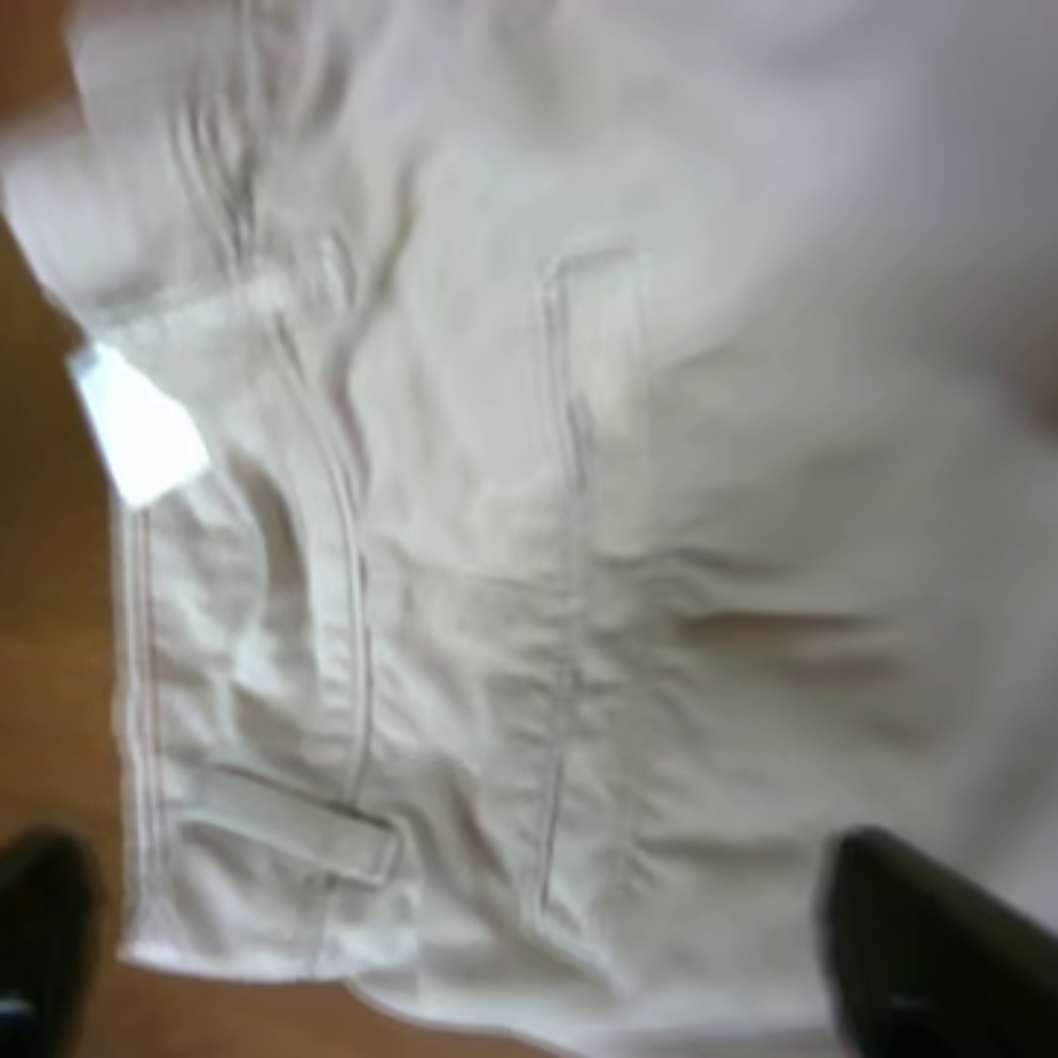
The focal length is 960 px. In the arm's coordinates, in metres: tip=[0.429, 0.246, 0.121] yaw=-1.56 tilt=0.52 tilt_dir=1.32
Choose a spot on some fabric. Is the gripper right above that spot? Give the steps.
Fabric: pixel (689, 324)
Spot straight below the gripper: (752, 537)
Error right in the picture ≈ -0.018 m
Error up in the picture ≈ 0.043 m
Picture right, in the arm's axes = (cos(yaw), sin(yaw)) = (cos(-1.56), sin(-1.56)) = (0.011, -1.000)
Picture up, in the arm's axes = (-sin(yaw), cos(yaw)) = (1.000, 0.011)
Move = error right · picture right + error up · picture up = -0.018 · (0.011, -1.000) + 0.043 · (1.000, 0.011) = (0.043, 0.018) m
New position = tip + move = (0.429, 0.246) + (0.043, 0.018) = (0.472, 0.264) m
Distance to move = √(0.043² + 0.018²) = 0.047 m
Lined up (within 0.02 m)? 0.047 ≥ 0.02, so no
